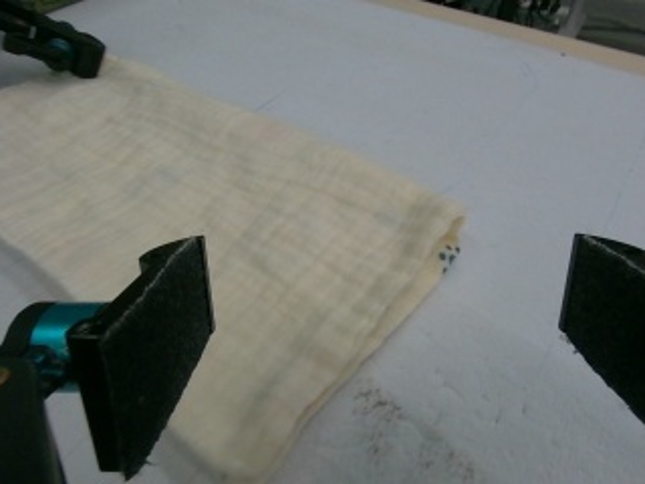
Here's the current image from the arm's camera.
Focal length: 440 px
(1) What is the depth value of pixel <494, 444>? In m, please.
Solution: ~0.142m.
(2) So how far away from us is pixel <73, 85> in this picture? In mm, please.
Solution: ~313mm.
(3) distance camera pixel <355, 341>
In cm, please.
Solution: ~16.9cm.
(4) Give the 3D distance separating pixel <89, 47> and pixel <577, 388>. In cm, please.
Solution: ~34.6cm.
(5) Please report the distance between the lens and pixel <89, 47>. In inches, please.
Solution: ~12.0in.
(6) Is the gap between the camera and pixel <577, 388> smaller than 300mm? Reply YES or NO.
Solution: YES.
